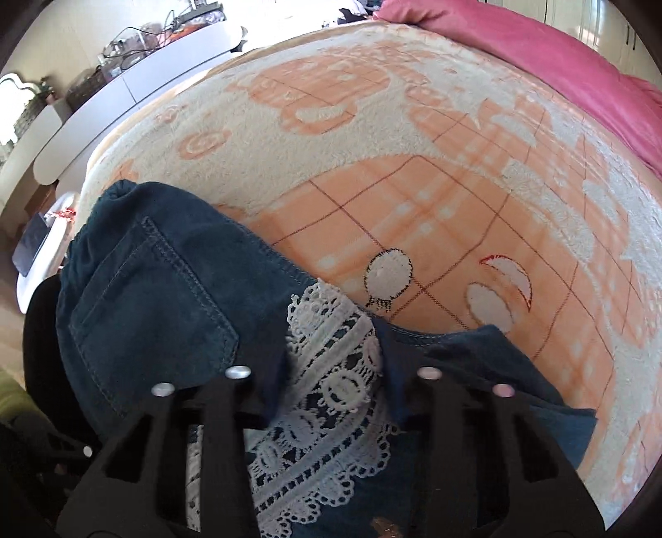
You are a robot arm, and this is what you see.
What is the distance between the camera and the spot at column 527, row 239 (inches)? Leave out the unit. 5.3
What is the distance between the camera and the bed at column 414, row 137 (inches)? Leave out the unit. 7.5
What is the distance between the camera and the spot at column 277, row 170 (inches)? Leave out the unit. 7.3
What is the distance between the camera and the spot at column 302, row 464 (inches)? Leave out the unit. 2.9
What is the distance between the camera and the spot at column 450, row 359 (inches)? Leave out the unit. 3.9
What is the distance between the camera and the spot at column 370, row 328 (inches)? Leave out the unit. 3.7
